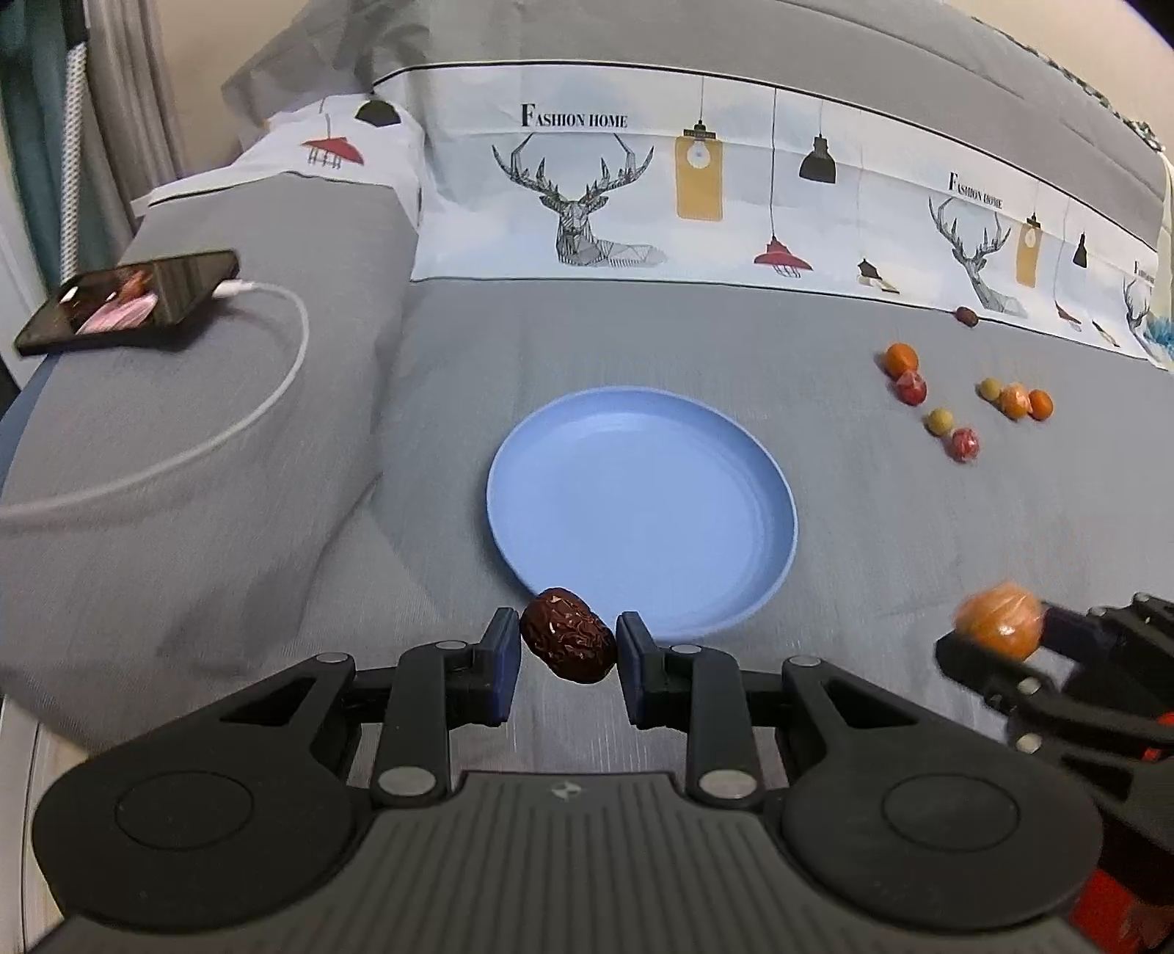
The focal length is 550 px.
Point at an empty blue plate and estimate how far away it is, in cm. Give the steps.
Location: (643, 507)
Opposite edges: (497, 450), (789, 567)
Span in the image = sqrt((789 - 497)^2 + (567 - 450)^2) = 315 px
Real span: about 19.9 cm
Distance = focal length * real span / span in the image = 550 * 19.9 / 315 = 34.7 cm
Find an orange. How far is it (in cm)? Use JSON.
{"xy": [1002, 618], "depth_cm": 14.8}
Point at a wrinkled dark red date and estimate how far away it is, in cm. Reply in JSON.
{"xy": [567, 635], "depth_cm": 13.9}
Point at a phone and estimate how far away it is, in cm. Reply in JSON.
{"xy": [133, 301], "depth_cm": 21.4}
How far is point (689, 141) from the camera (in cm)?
55.5
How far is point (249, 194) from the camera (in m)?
0.326
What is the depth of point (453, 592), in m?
0.309
